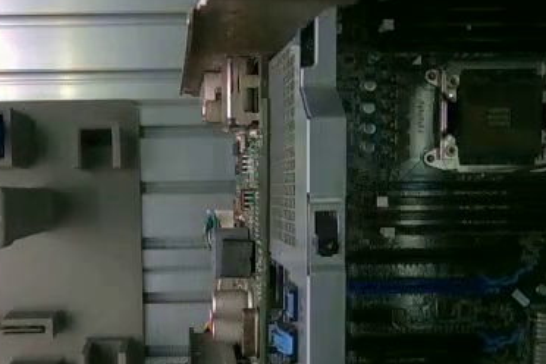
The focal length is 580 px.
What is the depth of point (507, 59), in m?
0.392
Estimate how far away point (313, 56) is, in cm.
25.9
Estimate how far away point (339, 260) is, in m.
0.250
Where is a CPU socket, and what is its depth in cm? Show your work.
Pixel: (498, 106)
Opposite edges: (493, 171), (495, 62)
Size in the image = sqrt((495 - 493)^2 + (171 - 62)^2) = 109 px
Real size: about 7.4 cm
Distance = focal length * real size / size in the image = 580 * 7.4 / 109 = 39.4 cm
